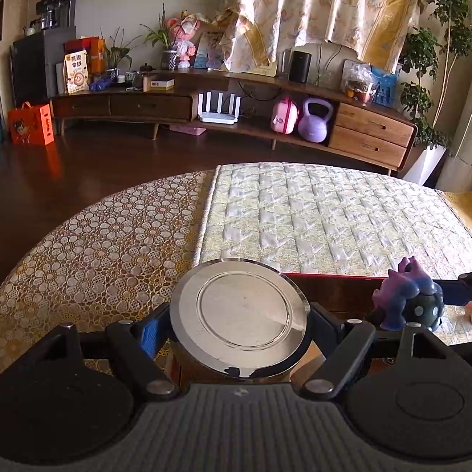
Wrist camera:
> Does moving the red box at pixel (333, 278) to the image centre require increasing its x-coordinate?
no
> If you covered the right half of this photo with your hand, would most of the sideboard at pixel (370, 121) still be visible?
no
